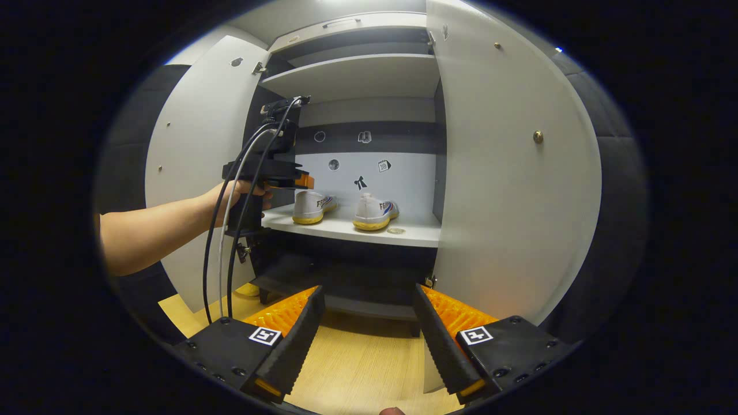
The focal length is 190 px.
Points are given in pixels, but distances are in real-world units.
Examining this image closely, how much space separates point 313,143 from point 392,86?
0.342 meters

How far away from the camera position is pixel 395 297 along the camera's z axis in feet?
1.285

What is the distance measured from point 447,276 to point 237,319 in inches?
22.32

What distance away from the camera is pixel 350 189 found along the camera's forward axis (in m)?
0.593

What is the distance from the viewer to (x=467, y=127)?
0.611 feet

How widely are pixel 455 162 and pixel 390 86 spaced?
1.286 ft

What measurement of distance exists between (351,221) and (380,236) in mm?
123

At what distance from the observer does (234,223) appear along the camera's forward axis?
0.228 m

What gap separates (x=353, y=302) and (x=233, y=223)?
12.16 inches

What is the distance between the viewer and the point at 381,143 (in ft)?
1.780

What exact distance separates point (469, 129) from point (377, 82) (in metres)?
0.387

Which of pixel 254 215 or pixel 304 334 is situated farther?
pixel 254 215

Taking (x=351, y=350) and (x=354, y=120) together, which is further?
(x=354, y=120)

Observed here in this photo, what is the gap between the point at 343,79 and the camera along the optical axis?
15.21 inches

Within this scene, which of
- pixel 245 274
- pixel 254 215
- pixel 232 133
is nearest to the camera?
pixel 254 215

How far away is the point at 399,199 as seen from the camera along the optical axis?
0.571 m

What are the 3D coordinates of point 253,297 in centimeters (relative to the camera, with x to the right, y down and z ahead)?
(-38.6, 32.4, 45.6)

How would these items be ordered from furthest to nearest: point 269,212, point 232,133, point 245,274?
point 269,212, point 245,274, point 232,133

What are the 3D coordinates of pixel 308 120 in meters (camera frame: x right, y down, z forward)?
(-0.227, -0.379, 0.568)

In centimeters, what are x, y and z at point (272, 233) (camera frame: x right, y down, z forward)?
(-30.4, 7.8, 51.3)

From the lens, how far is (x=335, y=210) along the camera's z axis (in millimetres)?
543

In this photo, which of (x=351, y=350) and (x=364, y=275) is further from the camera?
(x=364, y=275)

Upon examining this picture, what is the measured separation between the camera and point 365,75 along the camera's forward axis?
36.2 cm
